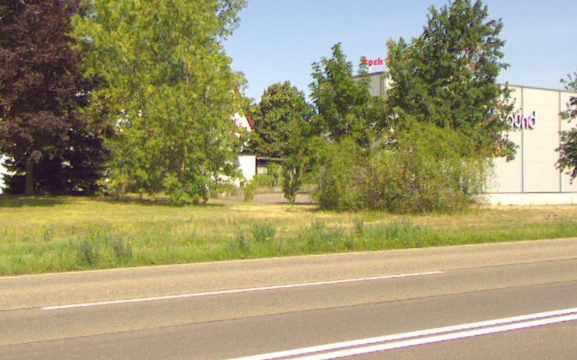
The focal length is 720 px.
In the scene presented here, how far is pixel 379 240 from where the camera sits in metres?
15.1

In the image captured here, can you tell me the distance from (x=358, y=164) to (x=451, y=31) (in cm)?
828

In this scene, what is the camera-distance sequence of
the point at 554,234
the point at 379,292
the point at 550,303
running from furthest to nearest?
the point at 554,234, the point at 379,292, the point at 550,303

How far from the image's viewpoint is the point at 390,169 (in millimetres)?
23821

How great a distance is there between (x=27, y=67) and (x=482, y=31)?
1912cm

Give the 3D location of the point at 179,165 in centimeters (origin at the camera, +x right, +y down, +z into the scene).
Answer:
(-428, -56, 2789)

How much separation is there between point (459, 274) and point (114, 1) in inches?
766

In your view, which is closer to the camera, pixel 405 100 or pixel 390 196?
pixel 390 196

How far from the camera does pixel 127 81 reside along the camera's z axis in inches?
1066

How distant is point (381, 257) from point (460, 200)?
1362cm

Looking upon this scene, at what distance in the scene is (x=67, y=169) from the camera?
3560cm

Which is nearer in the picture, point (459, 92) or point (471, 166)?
point (471, 166)

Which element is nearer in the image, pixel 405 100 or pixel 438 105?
pixel 438 105

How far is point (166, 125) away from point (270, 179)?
1711 inches

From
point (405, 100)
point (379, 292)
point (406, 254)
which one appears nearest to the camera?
point (379, 292)

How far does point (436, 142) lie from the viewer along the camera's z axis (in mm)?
25664

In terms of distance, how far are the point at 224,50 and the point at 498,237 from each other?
1448cm

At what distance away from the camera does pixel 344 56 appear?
34.9m

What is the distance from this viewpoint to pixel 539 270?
426 inches

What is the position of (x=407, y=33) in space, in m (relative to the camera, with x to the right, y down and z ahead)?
(5.59, -6.75, 35.09)

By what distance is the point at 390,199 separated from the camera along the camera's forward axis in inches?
950

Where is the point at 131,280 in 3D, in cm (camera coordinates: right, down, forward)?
(-204, 125, 921)

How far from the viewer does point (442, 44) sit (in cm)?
3204
